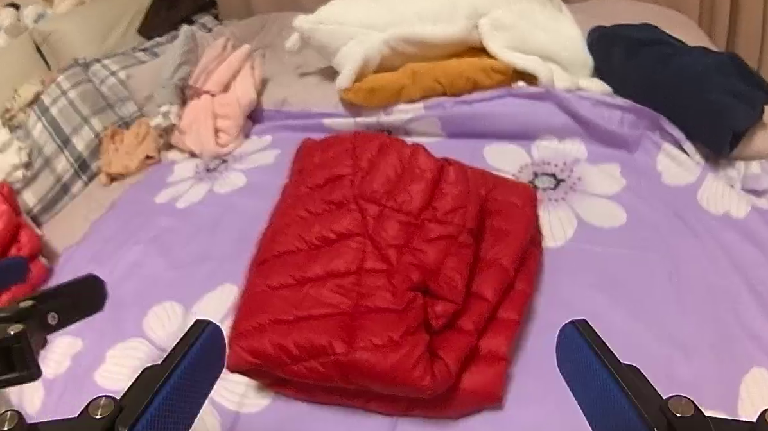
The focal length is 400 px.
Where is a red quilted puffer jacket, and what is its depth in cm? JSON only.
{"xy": [393, 270], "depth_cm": 28.6}
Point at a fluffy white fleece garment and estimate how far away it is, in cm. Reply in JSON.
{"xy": [386, 27], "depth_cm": 62.5}
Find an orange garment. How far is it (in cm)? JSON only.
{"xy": [472, 70], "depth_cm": 59.4}
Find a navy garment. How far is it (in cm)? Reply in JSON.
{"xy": [711, 93], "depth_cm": 42.9}
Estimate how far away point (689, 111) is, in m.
0.454
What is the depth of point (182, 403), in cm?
8.2
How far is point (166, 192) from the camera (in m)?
0.644
